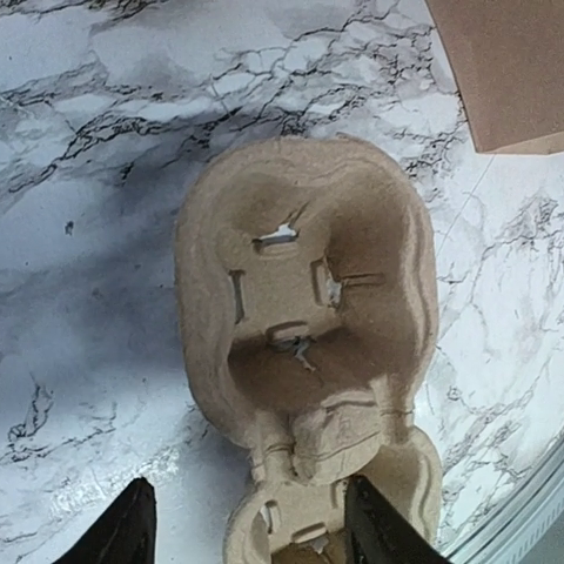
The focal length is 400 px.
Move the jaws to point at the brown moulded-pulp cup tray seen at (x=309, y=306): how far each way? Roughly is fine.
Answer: 27 millimetres right, 8 millimetres up
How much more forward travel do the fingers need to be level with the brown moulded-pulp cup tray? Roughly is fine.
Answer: 94 millimetres
